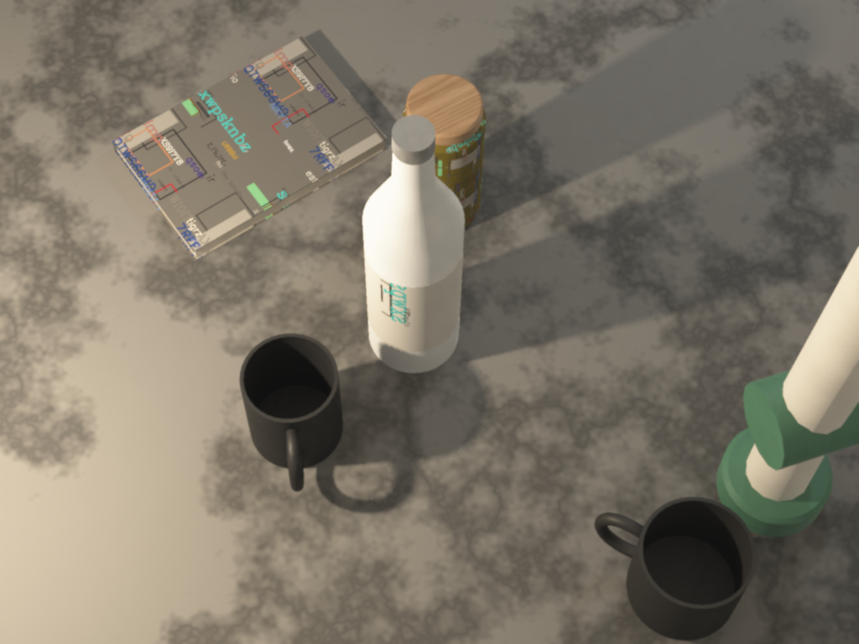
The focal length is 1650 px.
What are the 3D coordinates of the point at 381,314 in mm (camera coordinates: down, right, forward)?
(-6, -38, 1307)

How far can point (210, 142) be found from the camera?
1.465 meters

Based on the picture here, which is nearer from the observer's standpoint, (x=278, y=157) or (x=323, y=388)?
(x=323, y=388)

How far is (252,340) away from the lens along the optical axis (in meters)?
1.394

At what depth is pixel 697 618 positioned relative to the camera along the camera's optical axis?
122.6 centimetres

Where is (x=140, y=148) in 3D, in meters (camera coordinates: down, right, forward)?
(-0.153, -0.255, 1.461)

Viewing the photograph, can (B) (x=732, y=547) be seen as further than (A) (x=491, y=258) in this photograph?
No

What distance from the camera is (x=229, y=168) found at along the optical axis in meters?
1.452

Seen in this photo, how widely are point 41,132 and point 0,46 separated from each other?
10.6 centimetres

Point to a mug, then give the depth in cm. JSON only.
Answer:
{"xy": [684, 565], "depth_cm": 130.1}

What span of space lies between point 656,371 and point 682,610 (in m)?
0.239

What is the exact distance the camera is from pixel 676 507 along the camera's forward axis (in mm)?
1253

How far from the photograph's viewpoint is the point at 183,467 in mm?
1340

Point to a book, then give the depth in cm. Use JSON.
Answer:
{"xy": [249, 147], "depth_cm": 146.3}

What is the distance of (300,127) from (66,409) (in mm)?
325

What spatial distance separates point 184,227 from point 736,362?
0.484 m

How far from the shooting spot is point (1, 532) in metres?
1.314

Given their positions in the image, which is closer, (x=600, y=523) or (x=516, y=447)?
(x=600, y=523)

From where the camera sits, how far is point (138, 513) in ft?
4.336
